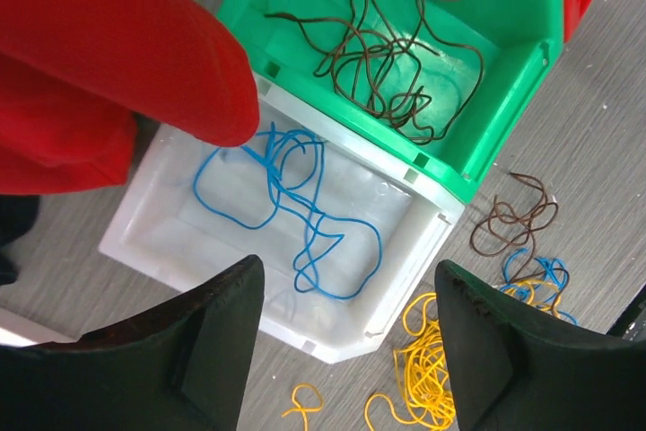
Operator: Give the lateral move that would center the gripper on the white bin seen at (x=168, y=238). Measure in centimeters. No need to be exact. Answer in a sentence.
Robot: The left-right offset of the white bin seen at (x=168, y=238) with respect to the end effector is 11 cm left.
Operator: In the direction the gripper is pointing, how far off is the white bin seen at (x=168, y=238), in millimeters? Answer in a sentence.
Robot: Looking down the gripper's axis, the fingertips are behind the white bin seen at (x=168, y=238) by 57 mm.
